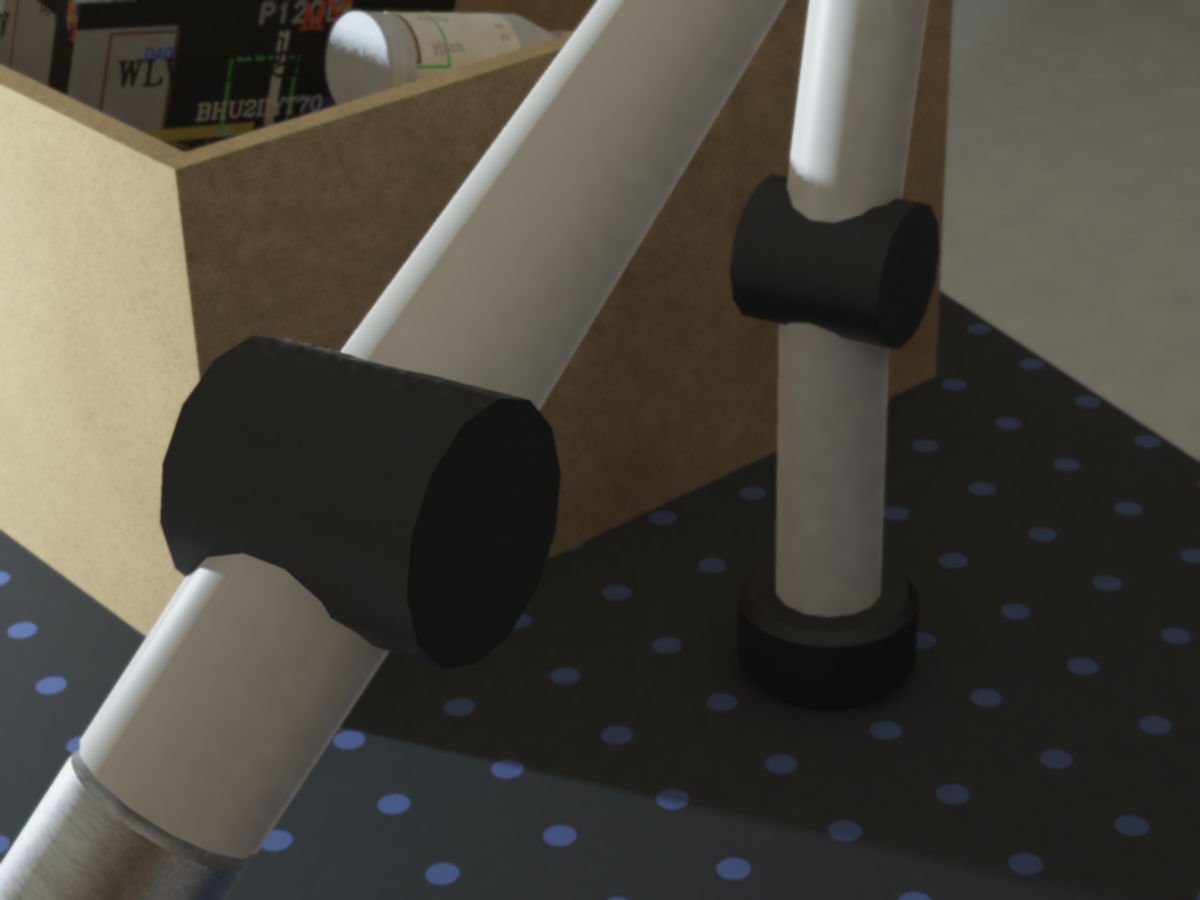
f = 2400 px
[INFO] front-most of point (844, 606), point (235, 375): point (235, 375)
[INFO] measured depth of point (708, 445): 105 centimetres
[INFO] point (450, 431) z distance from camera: 43 centimetres
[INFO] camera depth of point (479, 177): 52 centimetres
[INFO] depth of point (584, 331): 52 centimetres
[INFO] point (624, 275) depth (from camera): 98 centimetres
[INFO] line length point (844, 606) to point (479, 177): 41 centimetres
